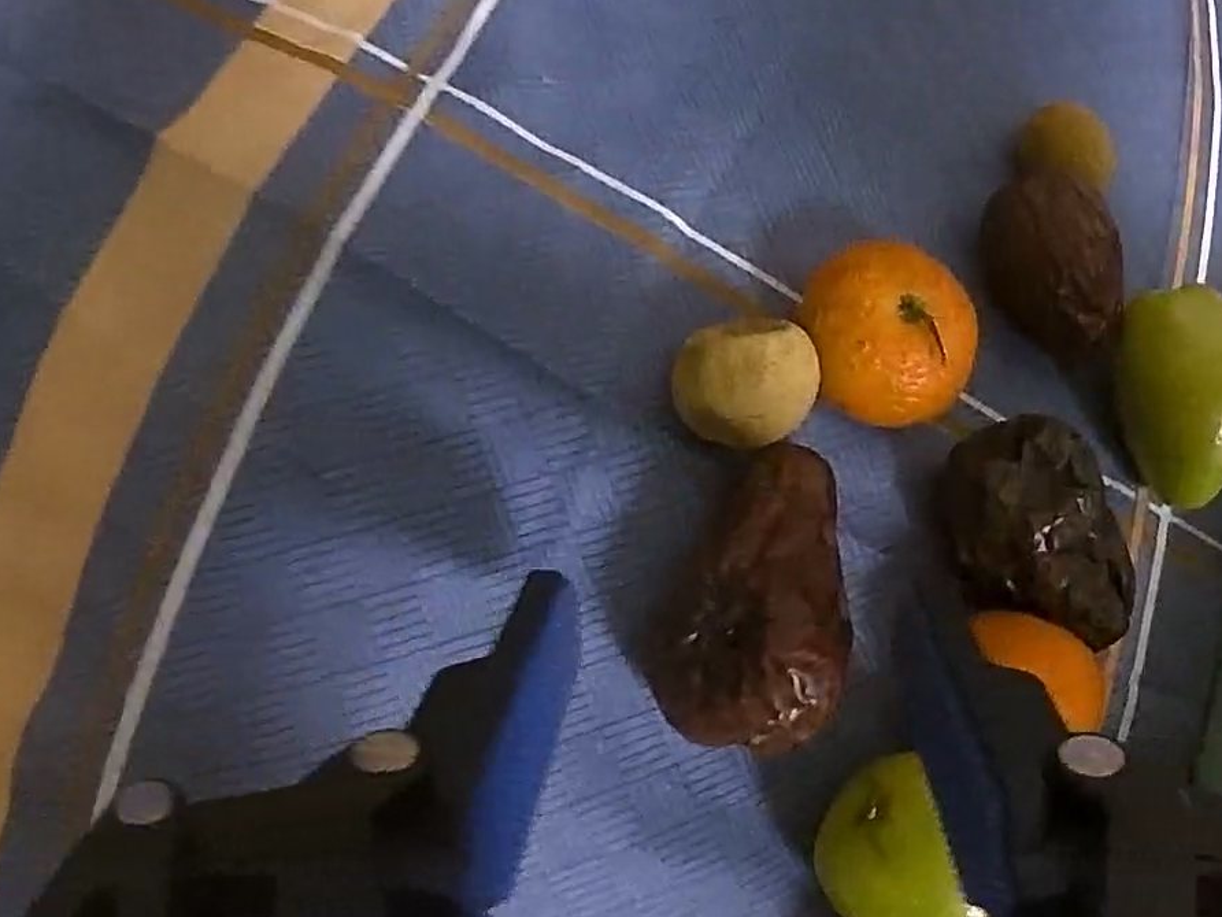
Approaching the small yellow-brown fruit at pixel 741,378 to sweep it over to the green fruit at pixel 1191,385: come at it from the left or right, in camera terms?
left
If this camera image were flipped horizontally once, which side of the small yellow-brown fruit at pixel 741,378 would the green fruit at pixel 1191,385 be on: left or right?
left
